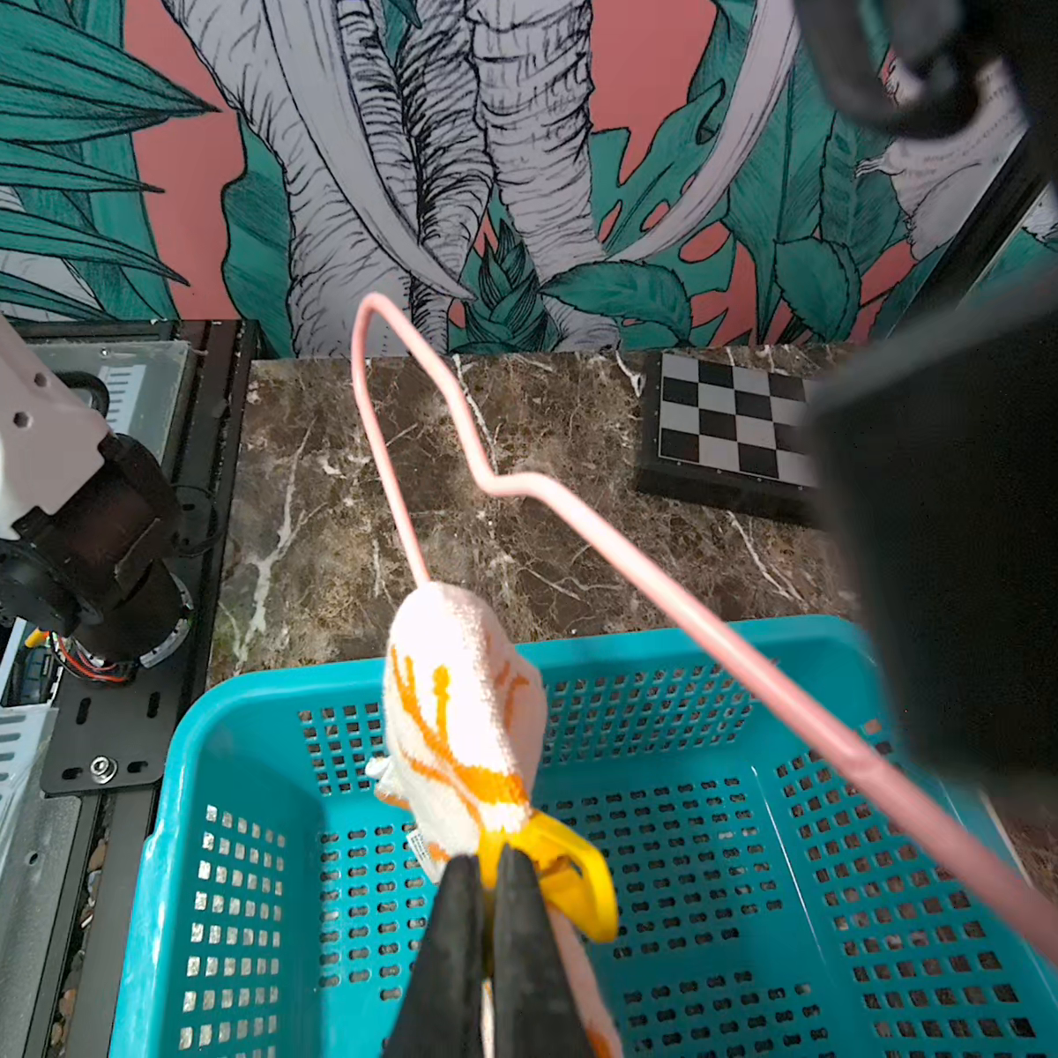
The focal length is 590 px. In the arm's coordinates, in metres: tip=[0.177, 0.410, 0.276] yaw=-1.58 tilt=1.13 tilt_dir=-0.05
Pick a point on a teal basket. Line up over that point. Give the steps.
Teal basket: pixel (800, 942)
Where the gripper would land: (429, 993)
Error right in the picture: about 0.196 m
Error up in the picture: about 0.024 m
Picture right, in the arm's axes = (cos(yaw), sin(yaw)) = (cos(-1.58), sin(-1.58)) = (-0.009, -1.000)
Picture up, in the arm's axes = (-sin(yaw), cos(yaw)) = (1.000, -0.009)
Move = error right * picture right + error up * picture up = 0.196 * (-0.009, -1.000) + 0.024 * (1.000, -0.009) = (0.022, -0.196) m
New position = tip + move = (0.177, 0.410) + (0.022, -0.196) = (0.199, 0.214) m
Distance to move = sqrt(0.022^2 + (-0.196)^2) = 0.197 m
Lined up before moving (within 0.02 m)? 0.197 >= 0.02, so no
